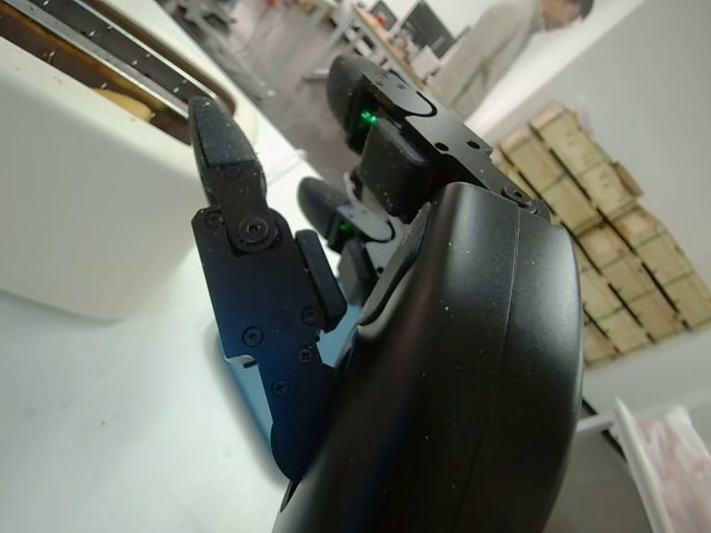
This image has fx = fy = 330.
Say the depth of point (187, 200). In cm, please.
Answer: 17.0 cm
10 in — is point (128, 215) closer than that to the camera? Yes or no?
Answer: yes
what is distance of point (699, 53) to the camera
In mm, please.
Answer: 1963 mm
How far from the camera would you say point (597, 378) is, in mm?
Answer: 2785 mm
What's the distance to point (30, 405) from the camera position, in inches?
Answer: 7.6 in
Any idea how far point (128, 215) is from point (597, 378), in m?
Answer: 3.567 m
